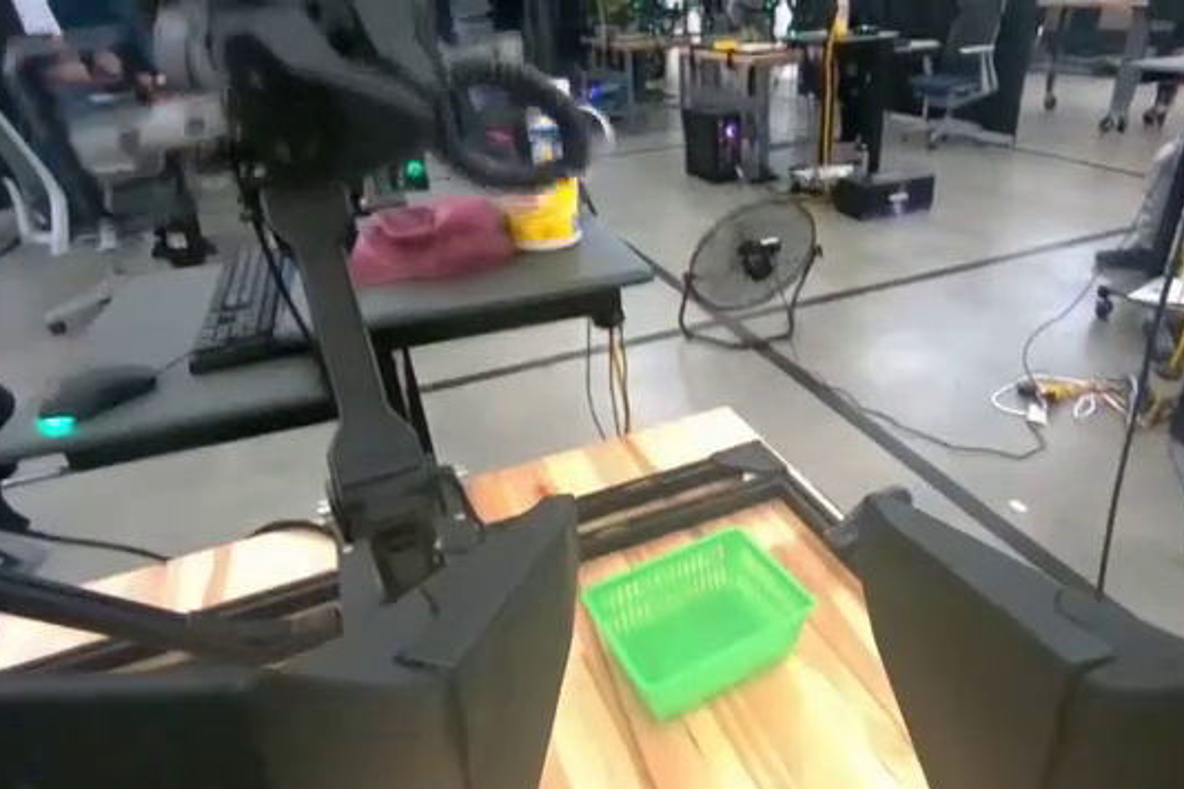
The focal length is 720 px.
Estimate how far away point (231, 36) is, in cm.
25.1
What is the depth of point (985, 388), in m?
2.582
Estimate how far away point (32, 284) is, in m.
4.011
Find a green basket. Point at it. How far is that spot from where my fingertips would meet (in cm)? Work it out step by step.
Where the fingertips would meet: at (726, 525), depth ≈ 10.9 cm
Green basket: at (699, 617), depth ≈ 60.7 cm
Ahead = object depth - fingertip depth = 60.7 - 10.9 = 49.8 cm
Right of the fingertips ≈ 2.6 cm
Down from the fingertips ≈ 16.2 cm
Straight-line distance = √(ahead² + right² + down²) = √(49.8² + 2.6² + 16.2²) = 52.4 cm
